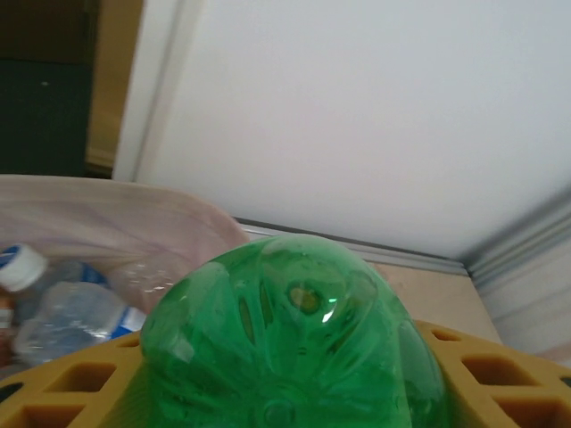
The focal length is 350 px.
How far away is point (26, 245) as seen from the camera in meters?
0.264

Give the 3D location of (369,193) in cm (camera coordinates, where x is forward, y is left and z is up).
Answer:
(76.4, -19.3, 4.1)

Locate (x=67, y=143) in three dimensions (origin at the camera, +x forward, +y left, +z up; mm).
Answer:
(1595, 993, 318)

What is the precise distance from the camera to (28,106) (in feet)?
5.321

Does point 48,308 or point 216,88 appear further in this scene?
point 216,88

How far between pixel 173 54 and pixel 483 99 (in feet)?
1.688

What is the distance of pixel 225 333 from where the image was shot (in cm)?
6.6

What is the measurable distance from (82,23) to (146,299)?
80.19 inches

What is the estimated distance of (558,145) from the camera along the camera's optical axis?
2.362 feet

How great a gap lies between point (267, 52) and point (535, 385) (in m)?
0.501

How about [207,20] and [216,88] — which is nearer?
[207,20]

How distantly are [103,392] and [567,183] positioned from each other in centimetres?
106.4

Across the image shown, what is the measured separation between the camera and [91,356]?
0.074 metres

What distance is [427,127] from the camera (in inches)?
24.99

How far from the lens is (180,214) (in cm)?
30.0

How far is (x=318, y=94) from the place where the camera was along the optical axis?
55.0 centimetres

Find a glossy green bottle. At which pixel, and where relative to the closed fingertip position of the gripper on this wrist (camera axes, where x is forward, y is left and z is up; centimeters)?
(293,348), offset (-2.9, -0.1, 0.9)
